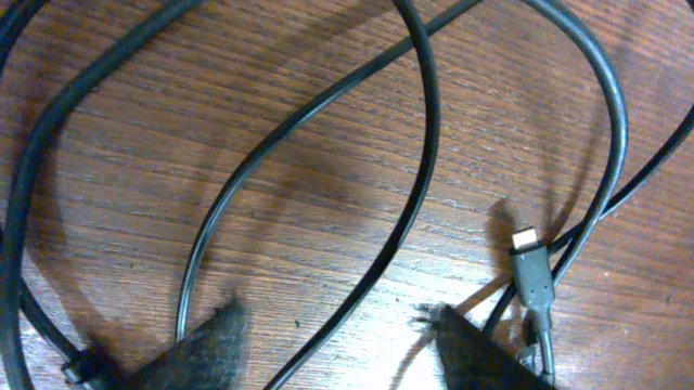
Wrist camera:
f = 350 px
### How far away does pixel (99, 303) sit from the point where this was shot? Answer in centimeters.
approx. 10.0 cm

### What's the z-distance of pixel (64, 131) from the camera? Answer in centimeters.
approx. 8.9 cm

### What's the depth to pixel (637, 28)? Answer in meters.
approx. 0.121 m

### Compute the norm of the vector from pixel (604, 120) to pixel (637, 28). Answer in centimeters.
approx. 3.2 cm

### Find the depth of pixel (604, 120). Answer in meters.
approx. 0.127 m

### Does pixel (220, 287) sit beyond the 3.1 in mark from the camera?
yes

